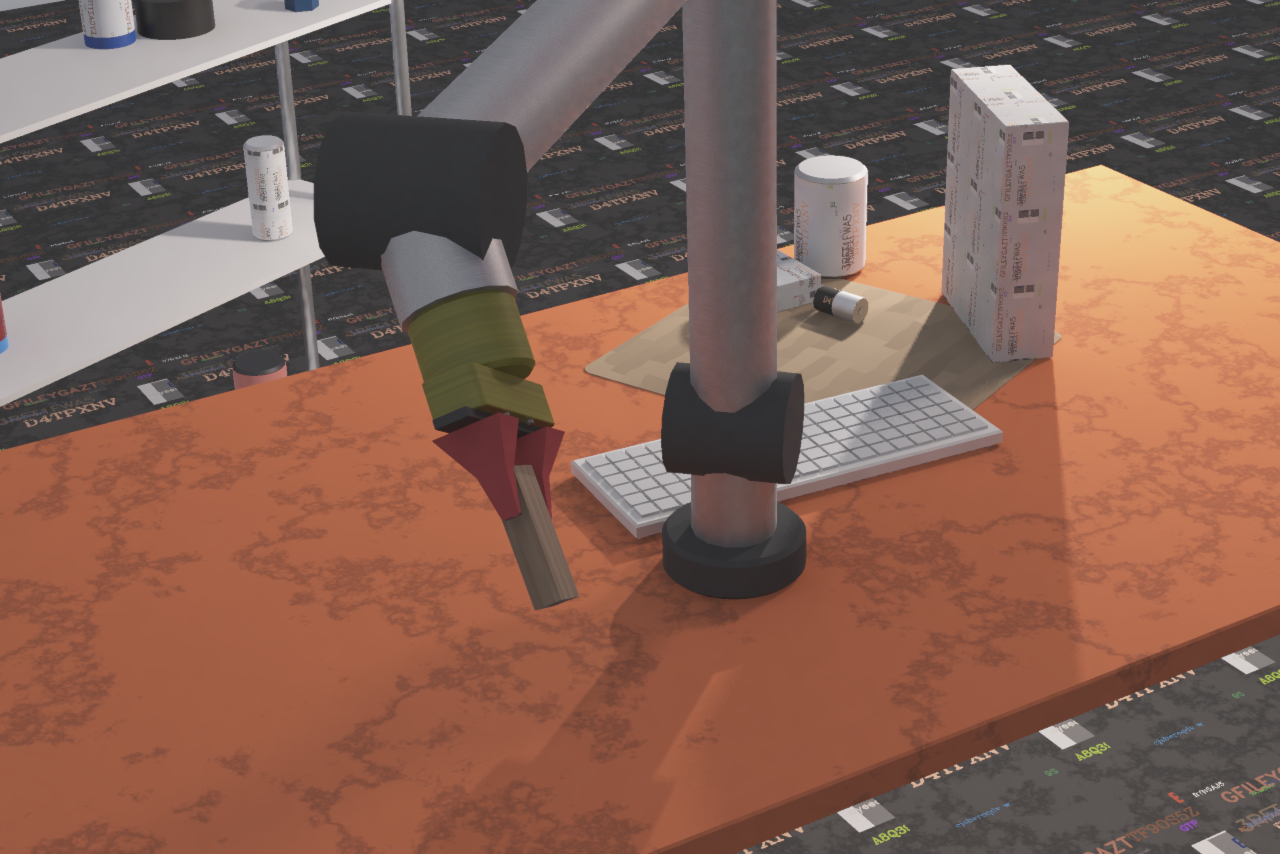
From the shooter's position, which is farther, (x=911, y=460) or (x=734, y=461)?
(x=911, y=460)

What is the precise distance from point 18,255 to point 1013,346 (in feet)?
9.77

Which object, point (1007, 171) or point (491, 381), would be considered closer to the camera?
point (491, 381)

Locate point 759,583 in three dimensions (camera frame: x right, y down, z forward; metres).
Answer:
(0.093, 0.122, 1.734)

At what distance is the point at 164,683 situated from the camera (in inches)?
65.12

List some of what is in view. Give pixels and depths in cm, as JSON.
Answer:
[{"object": "can", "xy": [830, 215], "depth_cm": 225.6}, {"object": "battery", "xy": [840, 304], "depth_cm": 218.8}]

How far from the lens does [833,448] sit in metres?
1.92

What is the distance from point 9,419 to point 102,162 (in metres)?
1.29

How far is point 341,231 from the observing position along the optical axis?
3.994 feet

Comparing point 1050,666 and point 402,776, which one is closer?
point 402,776

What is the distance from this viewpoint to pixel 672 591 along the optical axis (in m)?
1.75

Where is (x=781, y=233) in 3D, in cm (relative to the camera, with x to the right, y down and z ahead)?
(29.2, -39.9, 459.6)

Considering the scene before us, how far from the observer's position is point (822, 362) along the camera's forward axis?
2.12 m

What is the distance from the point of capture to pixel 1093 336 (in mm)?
2158

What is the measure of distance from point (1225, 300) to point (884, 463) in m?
0.52

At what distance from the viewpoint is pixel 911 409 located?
6.519ft

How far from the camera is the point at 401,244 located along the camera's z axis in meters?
1.21

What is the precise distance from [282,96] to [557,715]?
173.0 centimetres
